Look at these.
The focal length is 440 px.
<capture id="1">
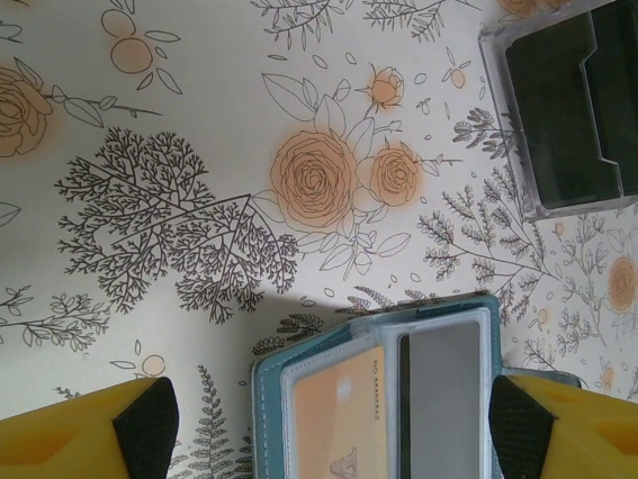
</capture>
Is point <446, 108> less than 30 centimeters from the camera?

yes

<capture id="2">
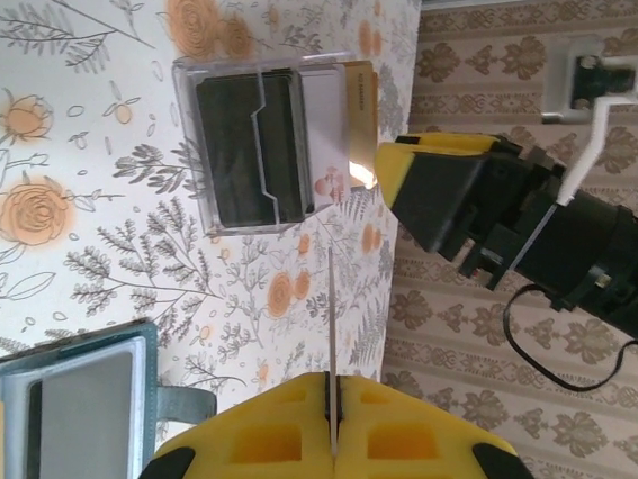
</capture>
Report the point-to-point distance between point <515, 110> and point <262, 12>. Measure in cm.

About 51.2 centimeters.

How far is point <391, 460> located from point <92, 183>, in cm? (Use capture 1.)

roughly 15.8 centimeters

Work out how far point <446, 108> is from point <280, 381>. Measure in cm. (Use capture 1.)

~15.2 centimeters

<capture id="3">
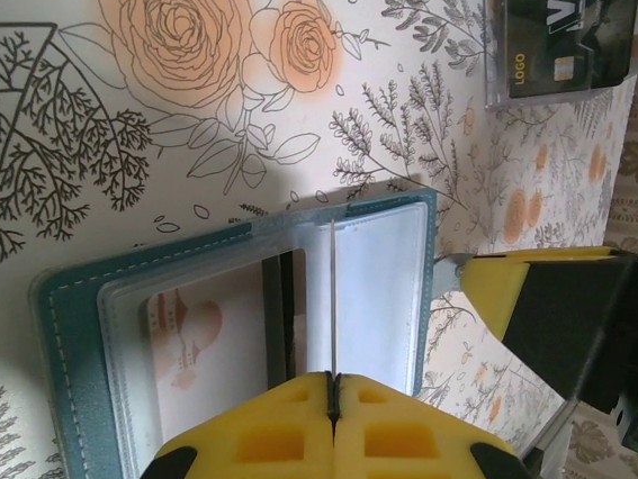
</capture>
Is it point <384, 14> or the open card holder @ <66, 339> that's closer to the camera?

The open card holder @ <66, 339>.

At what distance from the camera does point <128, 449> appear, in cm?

Roughly 10.5 centimeters from the viewpoint.

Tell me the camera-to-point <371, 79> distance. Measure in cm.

About 16.1 centimeters from the camera.

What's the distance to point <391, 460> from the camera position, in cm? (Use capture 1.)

Point <391, 460> sits about 18.6 centimeters away.

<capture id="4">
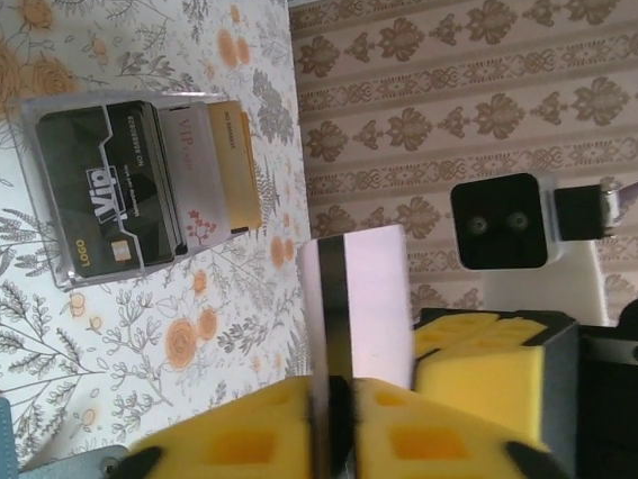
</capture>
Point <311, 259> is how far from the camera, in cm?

Maybe 8.2 centimeters.

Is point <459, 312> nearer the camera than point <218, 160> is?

yes

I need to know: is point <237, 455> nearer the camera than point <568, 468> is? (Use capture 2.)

yes

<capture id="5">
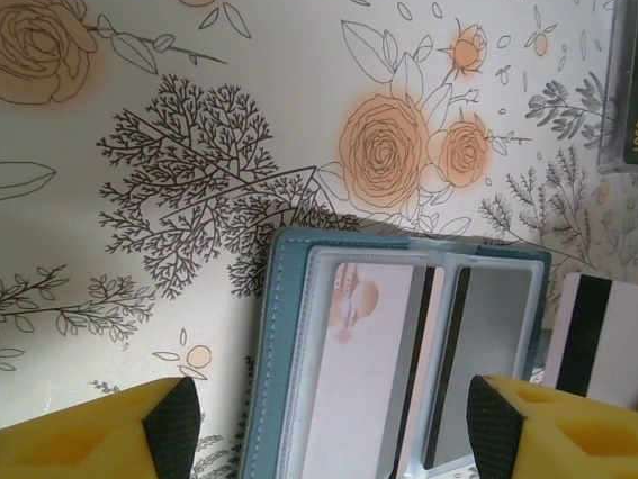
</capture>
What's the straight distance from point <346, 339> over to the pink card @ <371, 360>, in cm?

Roughly 1.6 centimeters in a straight line.

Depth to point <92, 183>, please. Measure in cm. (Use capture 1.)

I'd say 13.7 centimeters.

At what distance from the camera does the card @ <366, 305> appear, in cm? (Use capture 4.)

Roughly 9.9 centimeters from the viewpoint.

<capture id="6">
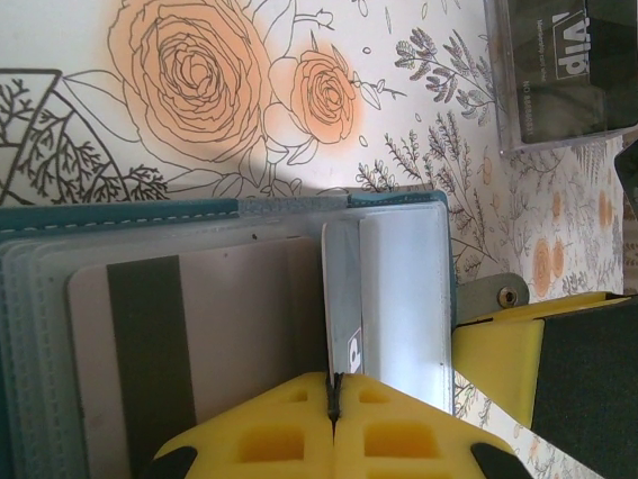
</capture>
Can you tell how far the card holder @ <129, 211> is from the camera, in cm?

The card holder @ <129, 211> sits about 8.0 centimeters away.

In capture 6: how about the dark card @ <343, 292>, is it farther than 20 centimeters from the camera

no

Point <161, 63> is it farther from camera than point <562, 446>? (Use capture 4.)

yes

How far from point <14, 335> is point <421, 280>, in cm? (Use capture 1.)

Around 16.0 centimeters.

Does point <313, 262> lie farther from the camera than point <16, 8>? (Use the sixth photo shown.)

yes

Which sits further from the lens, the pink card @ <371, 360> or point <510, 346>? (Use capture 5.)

Point <510, 346> is the more distant one.

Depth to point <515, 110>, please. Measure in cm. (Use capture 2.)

Roughly 68.3 centimeters.

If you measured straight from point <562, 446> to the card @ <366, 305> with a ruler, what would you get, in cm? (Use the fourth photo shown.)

Estimated: 9.0 centimeters.

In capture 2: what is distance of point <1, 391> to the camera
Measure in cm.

Around 17.2 centimeters.

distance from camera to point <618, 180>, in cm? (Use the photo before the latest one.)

Point <618, 180> sits about 24.9 centimeters away.

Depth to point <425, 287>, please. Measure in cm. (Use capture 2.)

Approximately 73.9 centimeters.

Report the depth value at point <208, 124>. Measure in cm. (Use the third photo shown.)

Roughly 11.6 centimeters.

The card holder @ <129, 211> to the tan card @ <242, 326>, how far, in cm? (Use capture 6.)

The distance is about 3.0 centimeters.

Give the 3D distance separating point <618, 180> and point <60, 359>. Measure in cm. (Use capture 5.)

About 28.3 centimeters, straight-line.

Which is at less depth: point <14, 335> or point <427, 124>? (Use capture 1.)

The nearer one is point <14, 335>.

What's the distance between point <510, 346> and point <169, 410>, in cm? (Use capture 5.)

Straight line: 16.8 centimeters.

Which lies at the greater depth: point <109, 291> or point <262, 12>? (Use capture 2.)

The more distant is point <262, 12>.

